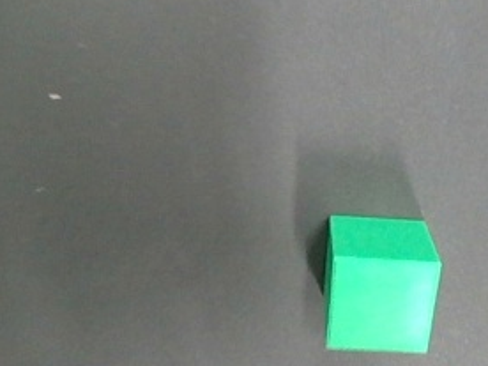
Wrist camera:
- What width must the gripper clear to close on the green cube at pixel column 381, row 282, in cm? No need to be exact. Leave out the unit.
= 4
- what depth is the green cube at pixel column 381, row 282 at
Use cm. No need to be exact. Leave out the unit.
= 22
